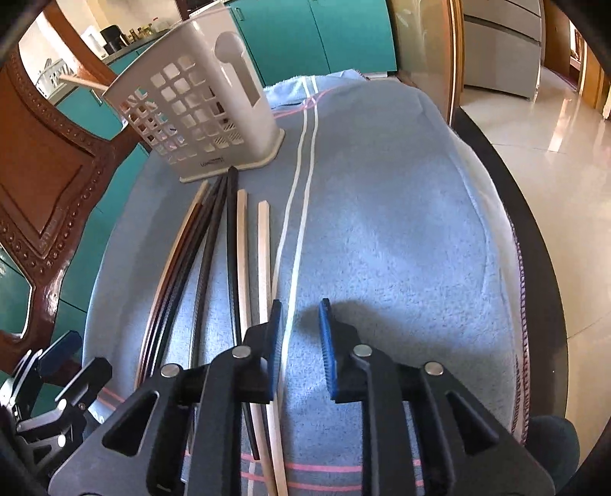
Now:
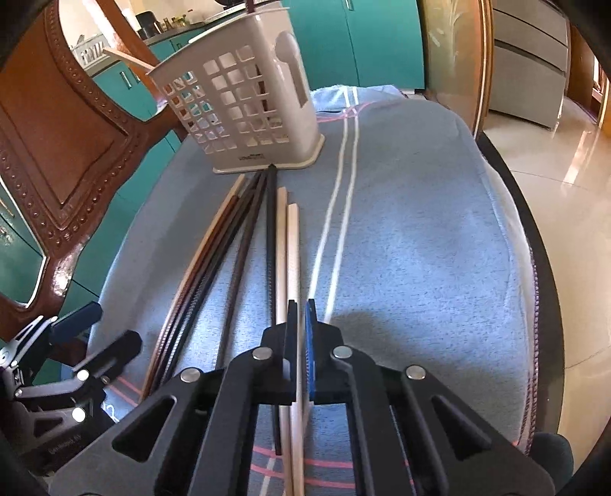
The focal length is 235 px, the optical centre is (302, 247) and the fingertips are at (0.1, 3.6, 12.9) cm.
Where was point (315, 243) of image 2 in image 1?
[275, 243]
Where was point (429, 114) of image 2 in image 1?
[389, 96]
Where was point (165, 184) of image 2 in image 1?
[136, 199]
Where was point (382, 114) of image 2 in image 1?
[340, 101]
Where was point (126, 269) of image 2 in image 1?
[108, 287]
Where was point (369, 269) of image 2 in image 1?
[329, 266]
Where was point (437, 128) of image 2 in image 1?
[398, 110]
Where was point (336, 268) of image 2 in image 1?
[296, 267]
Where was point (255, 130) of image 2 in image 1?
[210, 135]
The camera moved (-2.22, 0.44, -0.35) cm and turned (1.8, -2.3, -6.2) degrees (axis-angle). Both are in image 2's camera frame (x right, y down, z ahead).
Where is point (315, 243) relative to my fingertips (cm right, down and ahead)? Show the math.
Match in image 1: (275, 243)
Lens distortion: small
With the camera's turn undone = (275, 243) rotated by (-1.8, 2.3, 6.2) degrees = (285, 248)
Shift in x = 285 - 315 = -30 px
Pixels from centre = 285 - 302 = -17 px
Depth = (focal length · move right - pixels from centre · move ahead) / shift = (235 · (-2.22) - (-17) · (-0.35)) / (-30) = (-521.7 - 5.95) / (-30) = -527.65 / (-30) = 17.6 cm
Right of the camera = (x - centre x) · depth / focal length = (315 - 302) · 17.6 / 235 = 1.0 cm
Down from the camera = (y - centre y) · depth / focal length = (243 - 247) · 17.6 / 235 = -0.3 cm
From the fingertips = (right, down, depth) - fingertips = (1.0, -0.3, 17.6) - (0.1, 3.6, 12.9) = (0.9, -3.9, 4.7) cm
Between the fingers? no
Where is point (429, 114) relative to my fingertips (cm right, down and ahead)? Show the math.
Match in image 1: (389, 96)
Lens distortion: too large to triangulate
Depth by eye ≈ 19.3 cm
Right of the camera ≈ 13.4 cm
Down from the camera ≈ -14.1 cm
From the fingertips = (right, down, depth) - fingertips = (13.4, -14.1, 19.3) - (0.1, 3.6, 12.9) = (13.3, -17.7, 6.4) cm
Between the fingers? no
